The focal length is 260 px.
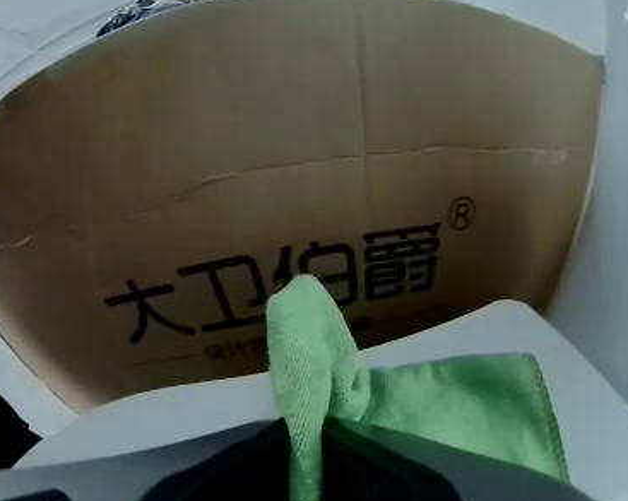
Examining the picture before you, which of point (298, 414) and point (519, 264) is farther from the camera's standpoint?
point (519, 264)

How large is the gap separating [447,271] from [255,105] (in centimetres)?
23.8

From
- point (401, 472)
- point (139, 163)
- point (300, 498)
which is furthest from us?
point (139, 163)

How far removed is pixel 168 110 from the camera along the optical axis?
0.536ft

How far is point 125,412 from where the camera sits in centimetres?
12.8

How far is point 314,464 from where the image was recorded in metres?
0.080

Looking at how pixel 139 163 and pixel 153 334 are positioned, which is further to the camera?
pixel 153 334

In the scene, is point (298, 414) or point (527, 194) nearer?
point (298, 414)

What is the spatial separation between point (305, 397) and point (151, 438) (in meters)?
0.113

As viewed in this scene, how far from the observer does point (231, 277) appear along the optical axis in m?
0.229

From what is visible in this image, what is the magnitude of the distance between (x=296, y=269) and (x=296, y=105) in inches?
5.32

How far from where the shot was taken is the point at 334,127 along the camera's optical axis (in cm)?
19.0

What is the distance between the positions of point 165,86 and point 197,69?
25 millimetres

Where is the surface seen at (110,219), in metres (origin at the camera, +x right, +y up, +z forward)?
(-0.172, 0.032, 0.188)

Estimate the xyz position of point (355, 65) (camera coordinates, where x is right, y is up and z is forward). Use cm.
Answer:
(2.9, 13.4, 17.1)

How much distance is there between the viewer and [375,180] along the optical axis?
0.702ft

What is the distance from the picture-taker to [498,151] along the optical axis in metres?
0.214

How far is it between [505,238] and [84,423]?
0.428 m

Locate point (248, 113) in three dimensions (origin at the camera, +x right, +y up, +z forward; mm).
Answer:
(-45, 99, 176)

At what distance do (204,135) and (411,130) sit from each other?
6.22 inches

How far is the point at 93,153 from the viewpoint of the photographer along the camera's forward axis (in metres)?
0.162

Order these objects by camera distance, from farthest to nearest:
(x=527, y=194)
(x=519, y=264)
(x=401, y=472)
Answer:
(x=519, y=264)
(x=527, y=194)
(x=401, y=472)

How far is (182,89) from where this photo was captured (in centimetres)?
15.9
